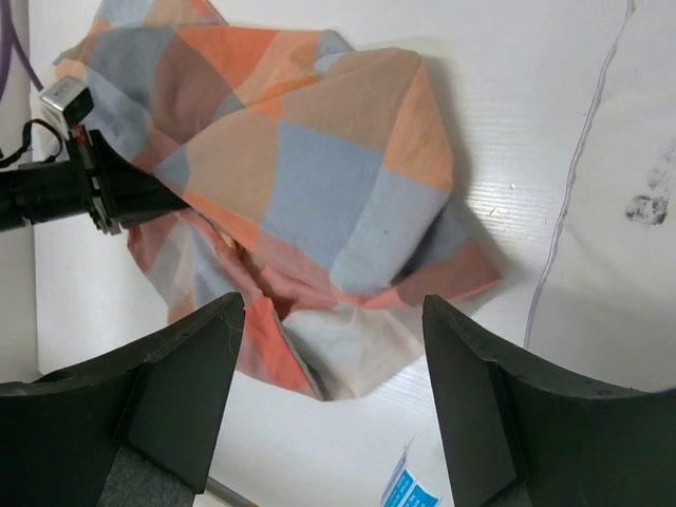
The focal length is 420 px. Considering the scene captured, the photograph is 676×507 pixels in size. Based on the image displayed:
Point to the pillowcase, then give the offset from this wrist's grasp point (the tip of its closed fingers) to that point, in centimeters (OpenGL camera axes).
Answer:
(307, 158), offset (-2.7, 9.6, -20.0)

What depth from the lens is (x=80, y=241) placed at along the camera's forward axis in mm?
617

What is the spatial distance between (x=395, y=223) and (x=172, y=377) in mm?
236

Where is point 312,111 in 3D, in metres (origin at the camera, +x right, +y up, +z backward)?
(-0.029, 0.116, -0.344)

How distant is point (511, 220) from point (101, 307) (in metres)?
0.573

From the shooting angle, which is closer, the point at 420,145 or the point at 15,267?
the point at 420,145

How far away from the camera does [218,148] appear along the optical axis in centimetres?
40.6

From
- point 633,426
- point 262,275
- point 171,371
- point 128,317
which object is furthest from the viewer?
point 128,317

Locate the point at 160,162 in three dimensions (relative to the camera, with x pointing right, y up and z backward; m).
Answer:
(-0.208, 0.098, -0.457)

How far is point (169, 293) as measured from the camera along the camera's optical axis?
1.628 ft

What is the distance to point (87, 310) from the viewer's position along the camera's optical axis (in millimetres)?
622

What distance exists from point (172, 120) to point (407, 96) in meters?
0.278

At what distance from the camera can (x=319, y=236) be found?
349 mm

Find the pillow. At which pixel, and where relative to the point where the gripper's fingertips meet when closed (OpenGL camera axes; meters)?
(623, 265), offset (0.180, 0.009, -0.109)

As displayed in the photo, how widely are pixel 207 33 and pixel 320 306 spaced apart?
30.1cm

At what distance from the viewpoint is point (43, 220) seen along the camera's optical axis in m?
0.404

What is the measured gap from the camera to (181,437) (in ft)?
0.312

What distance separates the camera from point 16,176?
385 mm

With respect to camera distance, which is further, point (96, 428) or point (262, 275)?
point (262, 275)
